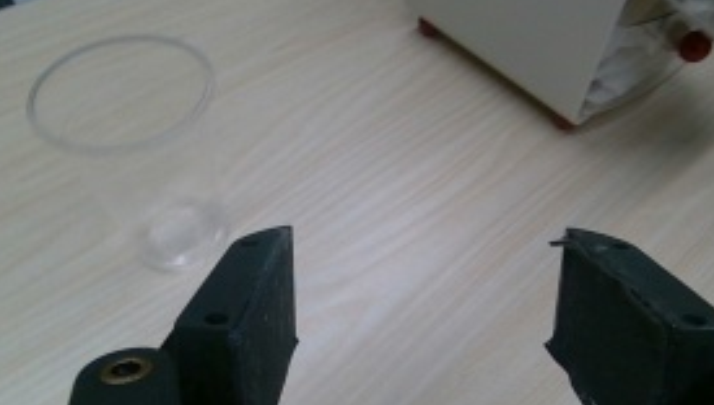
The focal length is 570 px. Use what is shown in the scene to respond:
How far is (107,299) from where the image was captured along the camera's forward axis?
0.895ft

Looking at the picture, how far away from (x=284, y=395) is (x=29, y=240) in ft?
0.531

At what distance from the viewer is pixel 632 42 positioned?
297 mm

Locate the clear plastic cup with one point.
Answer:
(133, 149)

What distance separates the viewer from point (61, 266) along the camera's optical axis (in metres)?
0.287

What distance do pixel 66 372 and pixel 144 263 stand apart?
0.197 feet

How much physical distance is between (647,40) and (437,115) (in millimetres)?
124

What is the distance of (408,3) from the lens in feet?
1.310

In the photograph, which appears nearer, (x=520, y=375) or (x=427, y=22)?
(x=520, y=375)

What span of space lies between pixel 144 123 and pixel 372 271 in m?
0.127

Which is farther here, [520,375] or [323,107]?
[323,107]

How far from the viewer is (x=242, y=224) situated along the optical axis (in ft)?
0.992

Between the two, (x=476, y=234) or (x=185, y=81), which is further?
(x=476, y=234)

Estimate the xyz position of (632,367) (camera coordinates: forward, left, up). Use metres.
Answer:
(0.076, -0.039, -0.023)

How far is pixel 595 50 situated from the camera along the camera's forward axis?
29.1cm

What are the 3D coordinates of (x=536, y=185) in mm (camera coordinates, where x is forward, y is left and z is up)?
(319, -103, 9)

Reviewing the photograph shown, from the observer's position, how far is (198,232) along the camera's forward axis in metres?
0.268

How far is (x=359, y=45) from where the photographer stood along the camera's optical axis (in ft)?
1.328
